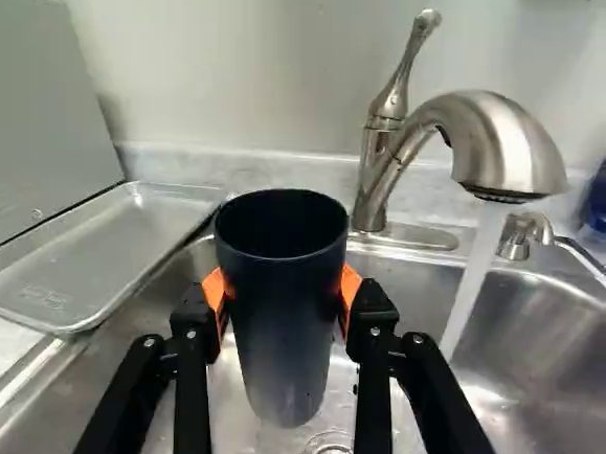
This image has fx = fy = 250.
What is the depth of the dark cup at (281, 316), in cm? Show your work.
Actual span ≈ 16.7 cm
Edge pixels: (281, 189), (281, 426)
Span in the image = 426 − 189 = 237 px
Distance = focal length × actual span ÷ span in the image = 250 × 16.7 ÷ 237 = 17.6 cm
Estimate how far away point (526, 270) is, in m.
0.29
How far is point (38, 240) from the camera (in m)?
0.35
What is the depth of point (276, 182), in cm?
46.0
